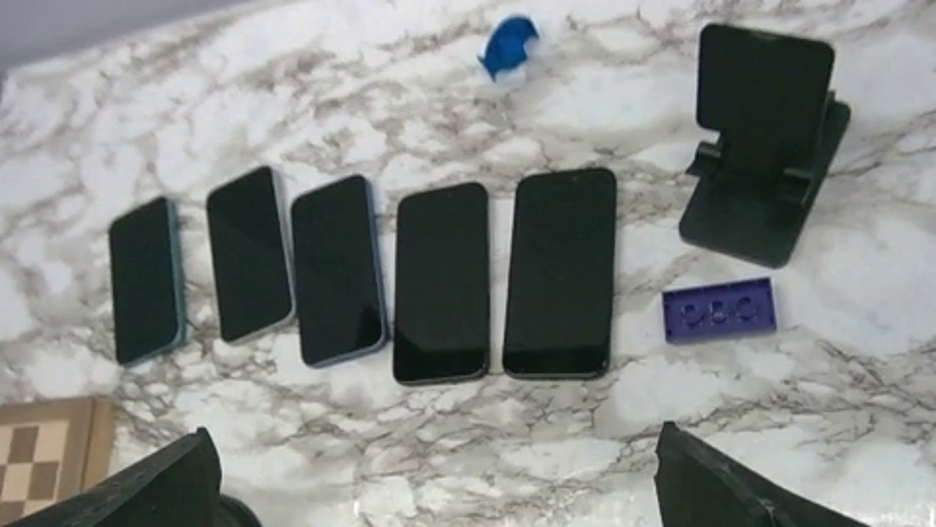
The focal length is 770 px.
Measured against the claw, the purple brick lies right.
Along the tool axis, the purple brick sits beyond the tool tip by 23.1 cm.
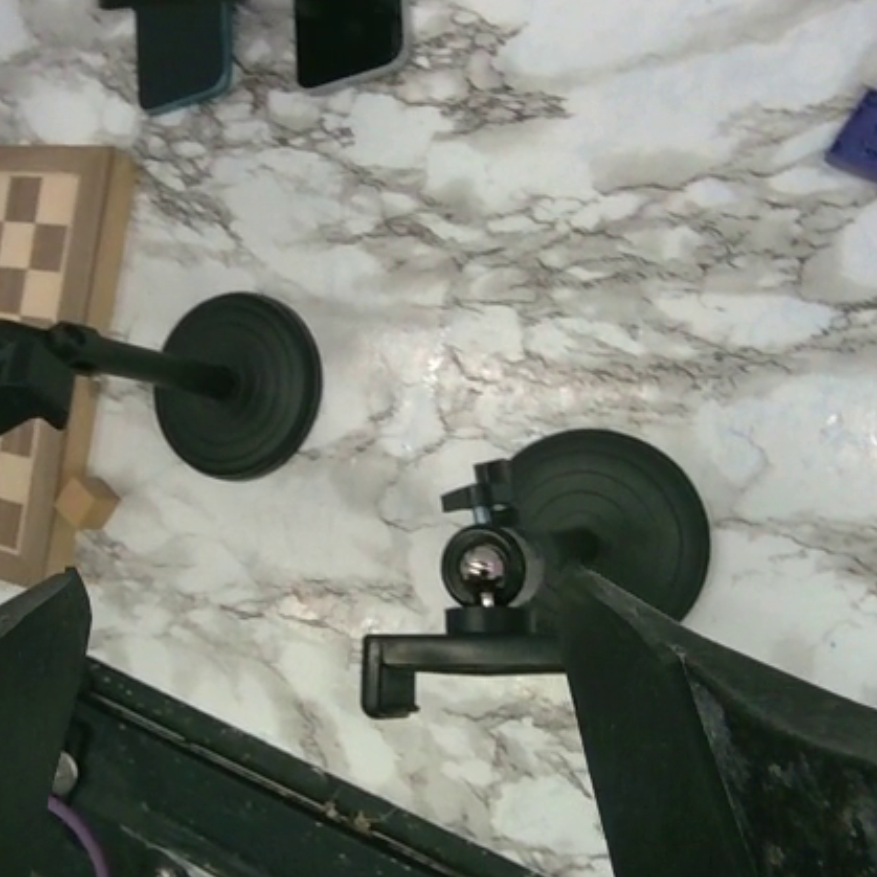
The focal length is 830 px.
Measured against the claw, the stand at (235, 375) lies left.
Along the tool axis, the phone at (346, 17) sits beyond the tool tip by 42.4 cm.
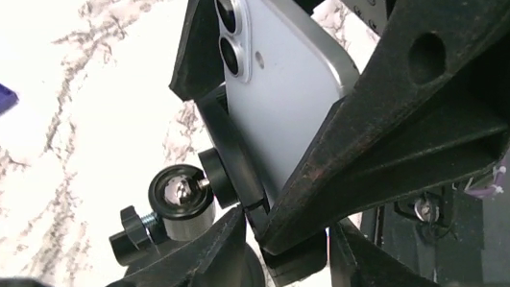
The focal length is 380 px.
Measured against the claw, the blue brick lies left.
Along the tool axis, the phone sits beyond the tool tip by 1.1 cm.
